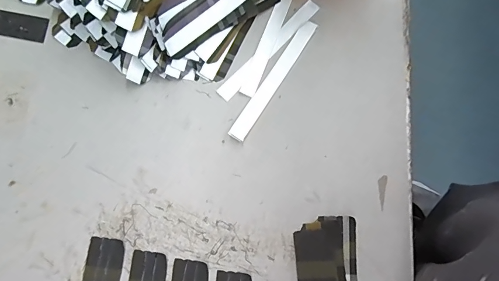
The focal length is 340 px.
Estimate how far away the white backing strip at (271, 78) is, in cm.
33.0
